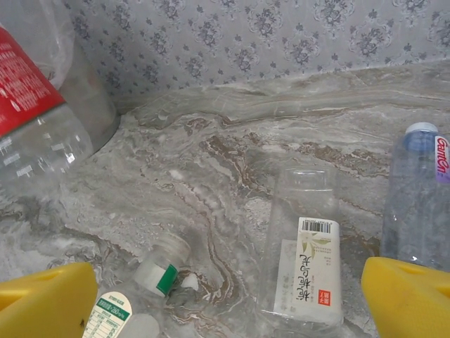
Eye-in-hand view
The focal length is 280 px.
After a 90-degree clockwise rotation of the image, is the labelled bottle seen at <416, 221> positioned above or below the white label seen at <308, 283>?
below
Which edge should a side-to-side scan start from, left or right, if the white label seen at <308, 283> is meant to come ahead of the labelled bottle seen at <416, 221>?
left
